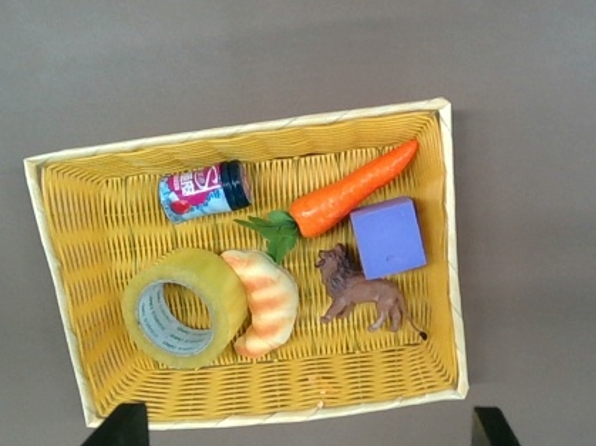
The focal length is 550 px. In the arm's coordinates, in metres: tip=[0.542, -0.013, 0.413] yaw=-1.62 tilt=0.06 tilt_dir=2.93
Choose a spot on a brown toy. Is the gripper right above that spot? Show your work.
Brown toy: pixel (346, 284)
Spot straight below the gripper: (340, 215)
Gap right in the picture ≈ 0.005 m
Gap up in the picture ≈ -0.072 m
Picture right, in the arm's axes = (cos(yaw), sin(yaw)) = (cos(-1.62), sin(-1.62)) = (-0.049, -0.999)
Picture up, in the arm's axes = (-sin(yaw), cos(yaw)) = (0.999, -0.049)
Move = gap right × picture right + gap up × picture up = 0.005 × (-0.049, -0.999) + (-0.072) × (0.999, -0.049) = (-0.072, -0.001) m
Goal = tip + move = (0.542, -0.013) + (-0.072, -0.001) = (0.470, -0.014) m
Length of the move = √((-0.072)² + (-0.001)²) = 0.072 m
Lined up (within 0.02 m)? 0.072 ≥ 0.02, so no
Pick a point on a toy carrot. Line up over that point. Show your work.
Toy carrot: pixel (317, 210)
Spot straight below the gripper: (340, 215)
Gap right in the picture ≈ -0.021 m
Gap up in the picture ≈ 0.005 m
Picture right, in the arm's axes = (cos(yaw), sin(yaw)) = (cos(-1.62), sin(-1.62)) = (-0.049, -0.999)
Picture up, in the arm's axes = (-sin(yaw), cos(yaw)) = (0.999, -0.049)
Move = gap right × picture right + gap up × picture up = -0.021 × (-0.049, -0.999) + 0.005 × (0.999, -0.049) = (0.006, 0.021) m
Goal = tip + move = (0.542, -0.013) + (0.006, 0.021) = (0.548, 0.008) m
Length of the move = √(0.006² + 0.021²) = 0.022 m
Lined up already (within 0.02 m)? 0.022 ≥ 0.02, so no
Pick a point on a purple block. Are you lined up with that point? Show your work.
Purple block: pixel (387, 235)
Spot straight below the gripper: (340, 215)
Gap right in the picture ≈ 0.044 m
Gap up in the picture ≈ -0.015 m
Picture right, in the arm's axes = (cos(yaw), sin(yaw)) = (cos(-1.62), sin(-1.62)) = (-0.049, -0.999)
Picture up, in the arm's axes = (-sin(yaw), cos(yaw)) = (0.999, -0.049)
Move = gap right × picture right + gap up × picture up = 0.044 × (-0.049, -0.999) + (-0.015) × (0.999, -0.049) = (-0.017, -0.043) m
Goal = tip + move = (0.542, -0.013) + (-0.017, -0.043) = (0.525, -0.056) m
Length of the move = √((-0.017)² + (-0.043)²) = 0.046 m
Lined up (within 0.02 m)? 0.046 ≥ 0.02, so no
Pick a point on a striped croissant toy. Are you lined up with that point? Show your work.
Striped croissant toy: pixel (270, 287)
Spot straight below the gripper: (340, 215)
Gap right in the picture ≈ -0.070 m
Gap up in the picture ≈ -0.072 m
Picture right, in the arm's axes = (cos(yaw), sin(yaw)) = (cos(-1.62), sin(-1.62)) = (-0.049, -0.999)
Picture up, in the arm's axes = (-sin(yaw), cos(yaw)) = (0.999, -0.049)
Move = gap right × picture right + gap up × picture up = -0.070 × (-0.049, -0.999) + (-0.072) × (0.999, -0.049) = (-0.068, 0.073) m
Goal = tip + move = (0.542, -0.013) + (-0.068, 0.073) = (0.474, 0.060) m
Length of the move = √((-0.068)² + 0.073²) = 0.100 m
Lined up (within 0.02 m)? 0.100 ≥ 0.02, so no
